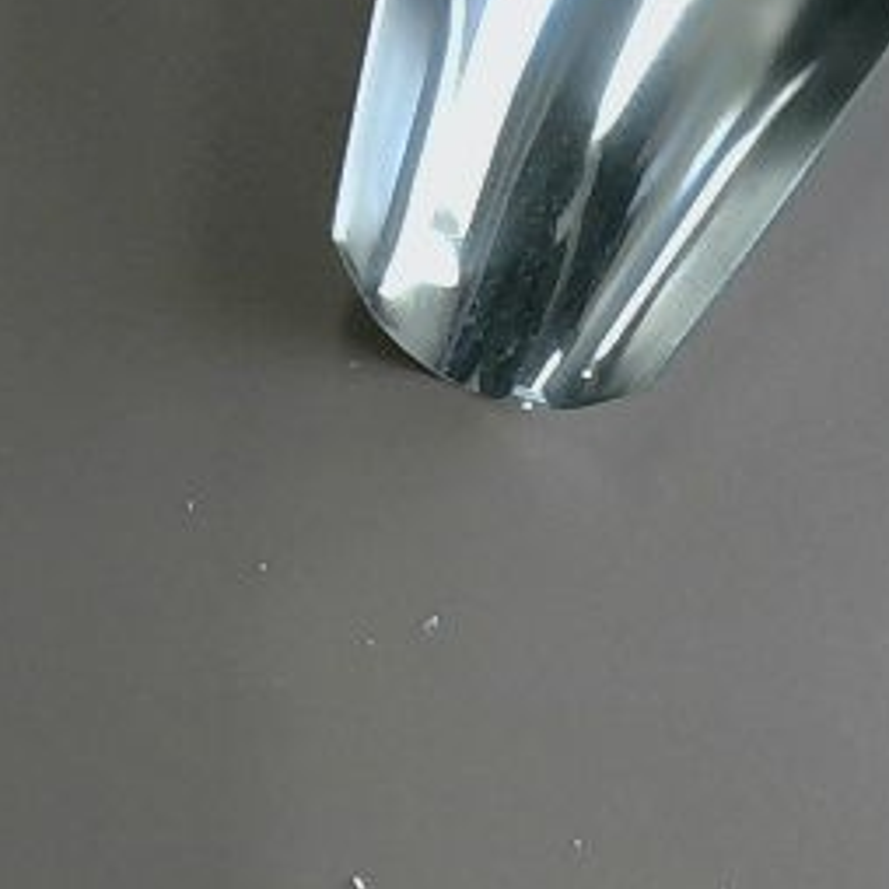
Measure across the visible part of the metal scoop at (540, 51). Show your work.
Real span ~ 8.9 cm
Endpoints: (373, 17), (842, 113)
Apparent span = sqrt((842 - 373)**2 + (113 - 17)**2) = 479 px
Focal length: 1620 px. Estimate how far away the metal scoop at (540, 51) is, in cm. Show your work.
Distance from the camera = focal length * real span / apparent span = 1620 * 8.9 / 479 = 30.1 cm
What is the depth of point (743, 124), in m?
0.304
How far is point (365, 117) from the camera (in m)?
0.301
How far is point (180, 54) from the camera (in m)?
0.326
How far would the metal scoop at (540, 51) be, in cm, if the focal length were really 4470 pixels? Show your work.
Distance from the camera = focal length * real span / apparent span = 4470 * 8.9 / 479 = 83.1 cm
